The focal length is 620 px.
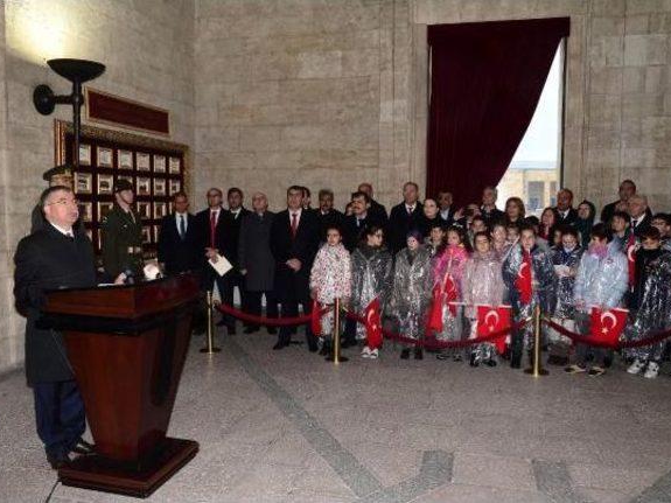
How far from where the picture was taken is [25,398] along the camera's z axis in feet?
17.6

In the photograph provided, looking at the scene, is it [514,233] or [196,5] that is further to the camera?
[196,5]

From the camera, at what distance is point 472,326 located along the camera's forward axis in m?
6.49

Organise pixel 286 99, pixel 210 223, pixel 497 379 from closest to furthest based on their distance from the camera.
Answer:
pixel 497 379 → pixel 210 223 → pixel 286 99

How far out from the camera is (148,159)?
891 centimetres

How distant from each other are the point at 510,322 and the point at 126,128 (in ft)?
18.1

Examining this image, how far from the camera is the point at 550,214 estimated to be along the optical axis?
7399mm

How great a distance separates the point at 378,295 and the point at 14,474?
391cm

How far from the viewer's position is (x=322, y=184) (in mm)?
9971

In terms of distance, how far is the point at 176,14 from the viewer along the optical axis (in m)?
9.68

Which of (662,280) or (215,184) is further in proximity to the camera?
(215,184)

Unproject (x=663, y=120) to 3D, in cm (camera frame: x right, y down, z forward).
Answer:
(464, -185, 873)

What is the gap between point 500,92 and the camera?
933 cm

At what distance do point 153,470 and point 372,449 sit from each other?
1442mm

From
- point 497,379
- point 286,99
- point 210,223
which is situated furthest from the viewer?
point 286,99

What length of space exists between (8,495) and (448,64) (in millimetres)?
8143

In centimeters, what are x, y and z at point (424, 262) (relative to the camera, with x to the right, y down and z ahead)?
(94, 11, 658)

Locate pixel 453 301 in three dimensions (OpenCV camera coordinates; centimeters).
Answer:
(124, 53, 650)

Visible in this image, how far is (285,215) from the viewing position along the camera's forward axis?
755cm

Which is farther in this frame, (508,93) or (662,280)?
(508,93)

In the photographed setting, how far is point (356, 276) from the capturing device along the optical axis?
6.85 metres

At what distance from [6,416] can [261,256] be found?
377 cm

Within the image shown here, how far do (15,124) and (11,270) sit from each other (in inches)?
58.6
